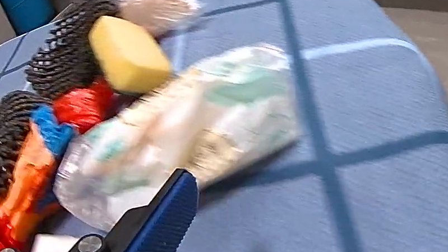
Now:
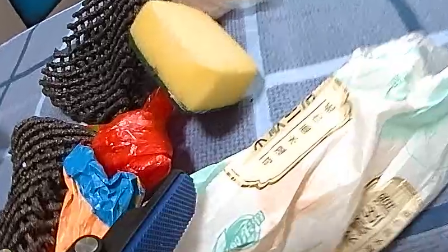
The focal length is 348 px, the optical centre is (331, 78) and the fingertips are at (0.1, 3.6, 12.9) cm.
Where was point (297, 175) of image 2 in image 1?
[154, 119]
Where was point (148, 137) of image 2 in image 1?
[89, 104]
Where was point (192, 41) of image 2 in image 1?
[124, 43]
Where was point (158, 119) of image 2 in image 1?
[98, 95]
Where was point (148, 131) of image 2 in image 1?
[90, 100]
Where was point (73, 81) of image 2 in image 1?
[50, 72]
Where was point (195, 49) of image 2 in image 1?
[125, 49]
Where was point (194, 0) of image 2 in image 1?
[141, 20]
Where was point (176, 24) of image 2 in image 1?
[115, 31]
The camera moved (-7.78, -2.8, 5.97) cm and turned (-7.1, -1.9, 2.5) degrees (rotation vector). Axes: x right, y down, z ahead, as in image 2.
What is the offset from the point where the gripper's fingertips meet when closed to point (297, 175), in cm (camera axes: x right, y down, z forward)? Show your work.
In image 1: (154, 119)
Lens distortion: too large to triangulate
Depth ≈ 11.4 cm
Right of the camera = (x - centre x) * depth / focal length = (297 - 331) * 11.4 / 348 = -1.1 cm
Down from the camera = (y - centre y) * depth / focal length = (175 - 78) * 11.4 / 348 = 3.2 cm
Offset = (right, down, depth) - fingertips = (-1.1, 3.2, 11.4) - (0.1, 3.6, 12.9) = (-1.2, -0.4, -1.5) cm
Is that point where the fingertips would close? yes
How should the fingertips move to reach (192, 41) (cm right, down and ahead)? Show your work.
In image 1: (124, 43)
Lens distortion: too large to triangulate
Depth ≈ 17.4 cm
Right of the camera ≈ -7.4 cm
Down from the camera ≈ -2.0 cm
Offset = (right, down, depth) - fingertips = (-7.4, -2.0, 17.4) - (0.1, 3.6, 12.9) = (-7.5, -5.6, 4.5) cm
Is that point where the fingertips would close? no
